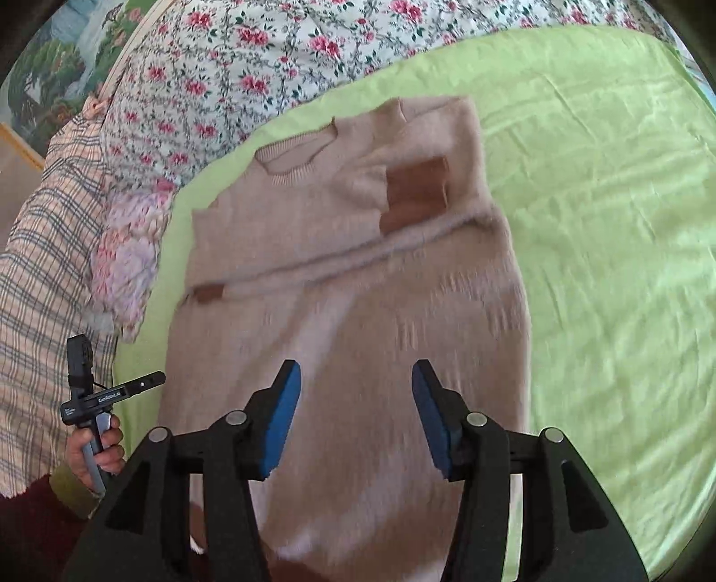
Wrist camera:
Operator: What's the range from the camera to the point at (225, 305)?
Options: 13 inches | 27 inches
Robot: 13 inches
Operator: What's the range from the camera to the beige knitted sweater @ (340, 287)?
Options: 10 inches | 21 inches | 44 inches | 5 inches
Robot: 10 inches
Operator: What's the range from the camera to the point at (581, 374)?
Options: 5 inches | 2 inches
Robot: 5 inches
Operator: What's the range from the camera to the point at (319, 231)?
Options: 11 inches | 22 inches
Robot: 11 inches
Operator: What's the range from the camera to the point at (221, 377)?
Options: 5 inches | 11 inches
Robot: 11 inches
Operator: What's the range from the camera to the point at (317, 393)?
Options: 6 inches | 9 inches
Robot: 9 inches
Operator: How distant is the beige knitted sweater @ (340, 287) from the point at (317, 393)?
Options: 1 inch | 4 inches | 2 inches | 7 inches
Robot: 4 inches
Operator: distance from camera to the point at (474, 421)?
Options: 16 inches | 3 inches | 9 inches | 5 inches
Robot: 3 inches
